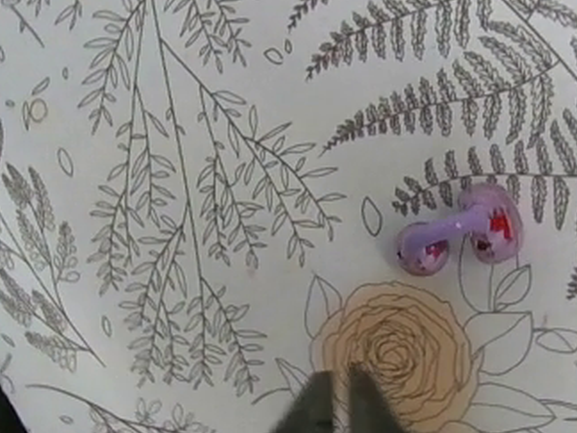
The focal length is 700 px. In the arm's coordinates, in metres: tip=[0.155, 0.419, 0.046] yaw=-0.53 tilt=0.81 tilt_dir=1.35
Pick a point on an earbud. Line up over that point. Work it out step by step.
Earbud: at (487, 218)
Where the gripper would land: (377, 362)
Error right in the picture ≈ 0.026 m
Error up in the picture ≈ 0.036 m
Picture right, in the arm's axes = (cos(yaw), sin(yaw)) = (cos(-0.53), sin(-0.53)) = (0.863, -0.506)
Picture up, in the arm's axes = (-sin(yaw), cos(yaw)) = (0.506, 0.863)
Move = error right × picture right + error up × picture up = 0.026 × (0.863, -0.506) + 0.036 × (0.506, 0.863) = (0.041, 0.018) m
Target = tip + move = (0.155, 0.419) + (0.041, 0.018) = (0.196, 0.437) m
Distance to move = √(0.041² + 0.018²) = 0.045 m
Already lined up (within 0.02 m)? 0.045 ≥ 0.02, so no
